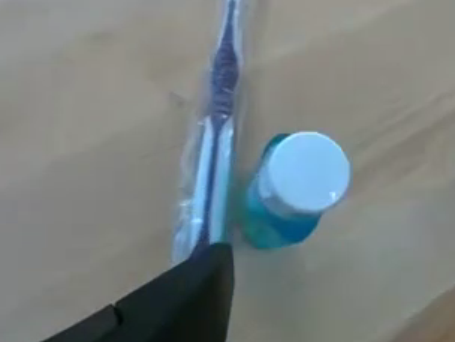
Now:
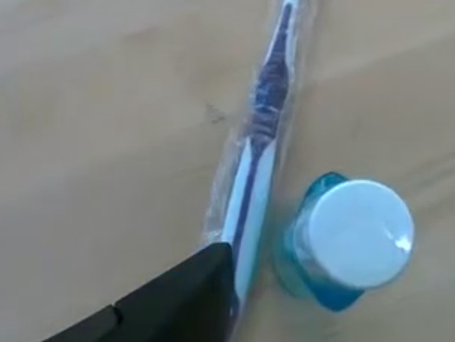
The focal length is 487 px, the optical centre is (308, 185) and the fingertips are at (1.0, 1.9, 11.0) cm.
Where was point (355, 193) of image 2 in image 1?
[301, 142]
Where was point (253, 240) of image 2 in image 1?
[222, 204]
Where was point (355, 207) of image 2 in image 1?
[303, 153]
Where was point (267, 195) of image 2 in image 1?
[229, 164]
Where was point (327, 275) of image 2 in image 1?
[287, 206]
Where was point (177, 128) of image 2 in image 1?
[143, 117]
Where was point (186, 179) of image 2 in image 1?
[155, 158]
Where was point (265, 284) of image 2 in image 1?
[235, 240]
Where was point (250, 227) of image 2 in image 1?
[218, 192]
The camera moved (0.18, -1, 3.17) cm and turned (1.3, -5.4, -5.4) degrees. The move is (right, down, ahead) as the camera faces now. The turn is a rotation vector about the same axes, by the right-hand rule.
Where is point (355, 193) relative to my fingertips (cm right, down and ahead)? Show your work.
Same point in image 1: (301, 142)
Lens distortion: small
With the camera's turn undone = (301, 142) rotated by (-1.3, 5.4, 5.4) degrees = (350, 155)
Shift in y = 155 − 193 = -38 px
Pixels from centre = 155 − 185 = -30 px
Depth = (focal length × move down − pixels from centre × move ahead) ÷ shift = (487 × (-1) − (-30) × 3.17) ÷ (-38) = (-487 − (-95.1)) ÷ (-38) = -391.9 ÷ (-38) = 10.3 cm
Right of the camera = (x − centre x) × depth ÷ focal length = (355 − 308) × 10.3 ÷ 487 = 1.0 cm
Down from the camera = (y − centre y) × depth ÷ focal length = (193 − 185) × 10.3 ÷ 487 = 0.2 cm
From the fingertips = (right, down, depth) − fingertips = (1.0, 0.2, 10.3) − (1.0, 1.9, 11.0) = (0.0, -1.7, -0.7) cm
Would the fingertips close on that exact spot? no
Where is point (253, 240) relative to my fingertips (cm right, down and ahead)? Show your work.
Same point in image 1: (222, 204)
Lens distortion: small
With the camera's turn undone = (222, 204) rotated by (-1.3, 5.4, 5.4) degrees = (267, 209)
Shift in y = 209 − 240 = -31 px
Pixels from centre = 209 − 185 = 24 px
Depth = (focal length × move down − pixels from centre × move ahead) ÷ shift = (487 × (-1) − 24 × 3.17) ÷ (-31) = (-487 − 76.08) ÷ (-31) = -563.08 ÷ (-31) = 18.2 cm
Right of the camera = (x − centre x) × depth ÷ focal length = (253 − 308) × 18.2 ÷ 487 = -2.1 cm
Down from the camera = (y − centre y) × depth ÷ focal length = (240 − 185) × 18.2 ÷ 487 = 2.1 cm
From the fingertips = (right, down, depth) − fingertips = (-2.1, 2.1, 18.2) − (1.0, 1.9, 11.0) = (-3.1, 0.2, 7.2) cm
Would the fingertips close on that exact spot? no
